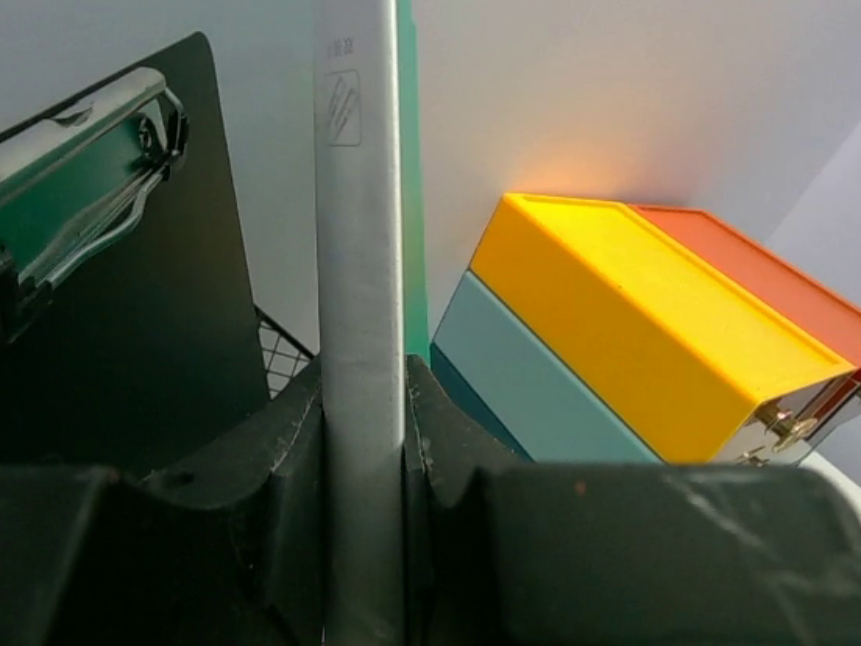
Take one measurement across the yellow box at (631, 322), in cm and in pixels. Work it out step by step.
Physical size ≈ 24.2 cm
Edge pixels: (489, 223), (783, 429)
Apparent size = √((783 - 489)² + (429 - 223)²) = 359 px
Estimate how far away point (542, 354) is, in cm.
44.1
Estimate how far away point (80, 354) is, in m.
0.160
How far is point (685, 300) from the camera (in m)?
0.422
